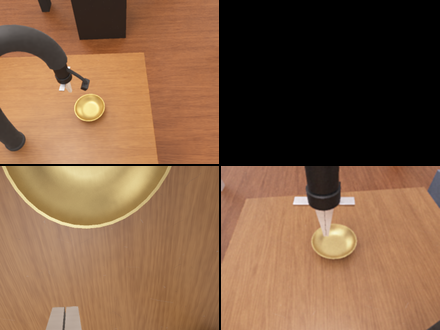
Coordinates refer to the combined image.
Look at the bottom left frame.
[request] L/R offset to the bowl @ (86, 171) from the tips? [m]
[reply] That's 0.015 m right.
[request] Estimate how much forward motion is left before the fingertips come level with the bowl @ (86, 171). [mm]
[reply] Close to 139 mm.
